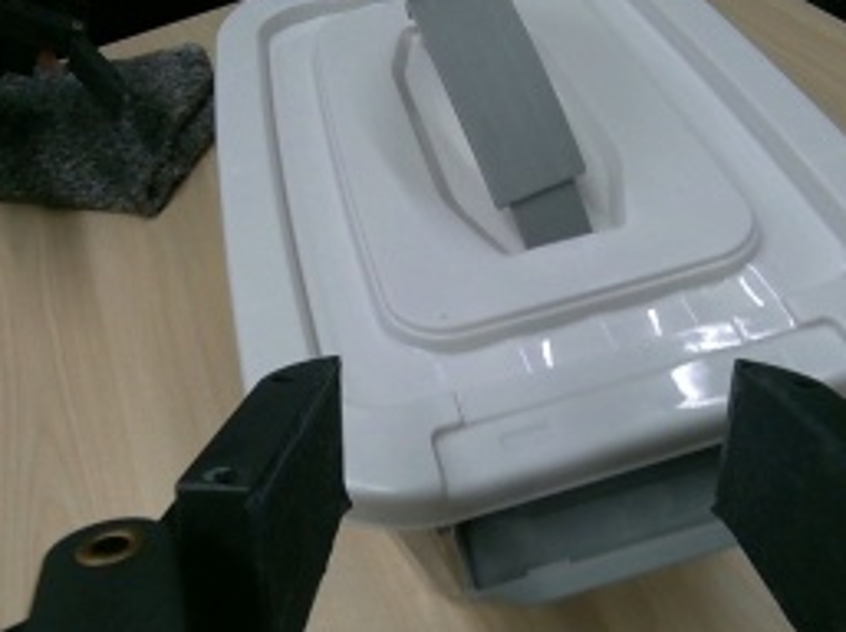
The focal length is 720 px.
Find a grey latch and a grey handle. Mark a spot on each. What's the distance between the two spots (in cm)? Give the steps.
Grey latch: pixel (597, 538), depth ≈ 15.7 cm
Grey handle: pixel (502, 100), depth ≈ 18.0 cm
Gap in the image plane ≈ 10.6 cm
Depth gap = 18.0 - 15.7 = 2.3 cm
Straight-line distance = √(gap in the image plane² + depth gap²) = √(10.6² + 2.3²) = 10.8 cm
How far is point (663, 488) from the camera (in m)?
0.163
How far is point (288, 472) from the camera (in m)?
0.075
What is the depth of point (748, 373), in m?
0.094
